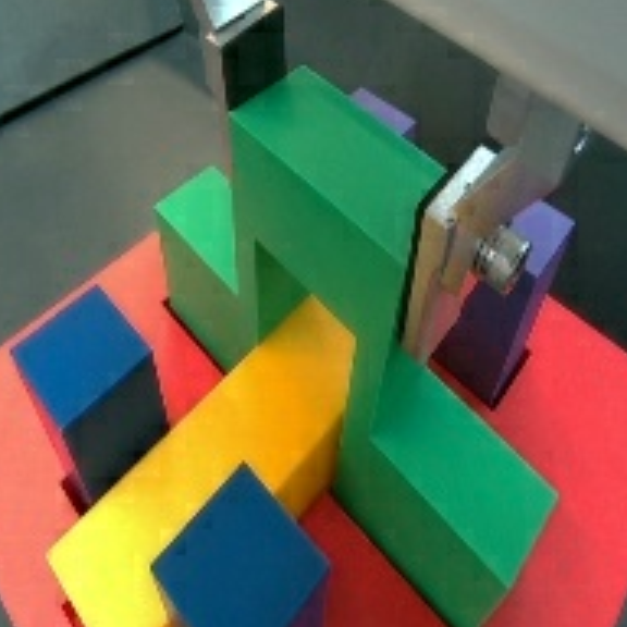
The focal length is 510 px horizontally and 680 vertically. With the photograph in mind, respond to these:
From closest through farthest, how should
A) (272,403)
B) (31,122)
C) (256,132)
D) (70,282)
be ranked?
(256,132) → (272,403) → (70,282) → (31,122)

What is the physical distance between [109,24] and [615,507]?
0.452 meters

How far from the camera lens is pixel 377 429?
0.151 metres

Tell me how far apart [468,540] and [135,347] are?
10.2 centimetres

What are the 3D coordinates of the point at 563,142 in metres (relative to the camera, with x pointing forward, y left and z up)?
(0.085, -0.041, 0.021)

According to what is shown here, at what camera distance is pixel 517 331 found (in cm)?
18.8

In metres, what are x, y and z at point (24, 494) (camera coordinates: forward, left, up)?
(0.181, 0.105, -0.050)

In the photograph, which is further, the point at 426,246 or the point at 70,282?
the point at 70,282

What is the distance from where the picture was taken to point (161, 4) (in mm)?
468

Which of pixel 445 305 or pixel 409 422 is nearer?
pixel 445 305

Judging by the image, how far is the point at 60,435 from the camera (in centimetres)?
13.7

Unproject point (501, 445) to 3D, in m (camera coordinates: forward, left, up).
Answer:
(0.150, -0.056, -0.030)

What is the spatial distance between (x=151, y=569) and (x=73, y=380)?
0.051 metres

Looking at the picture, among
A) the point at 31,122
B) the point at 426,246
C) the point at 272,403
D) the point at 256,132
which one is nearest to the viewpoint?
the point at 426,246

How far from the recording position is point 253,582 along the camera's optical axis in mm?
114

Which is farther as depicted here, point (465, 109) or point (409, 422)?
point (465, 109)

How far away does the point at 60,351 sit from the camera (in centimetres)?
14.7

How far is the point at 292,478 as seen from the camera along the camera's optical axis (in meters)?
0.162

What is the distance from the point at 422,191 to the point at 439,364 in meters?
0.108

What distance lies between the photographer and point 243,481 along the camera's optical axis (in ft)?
0.413

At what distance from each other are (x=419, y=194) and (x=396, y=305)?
0.021 m

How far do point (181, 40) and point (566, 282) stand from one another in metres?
0.362

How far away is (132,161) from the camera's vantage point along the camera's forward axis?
0.376m
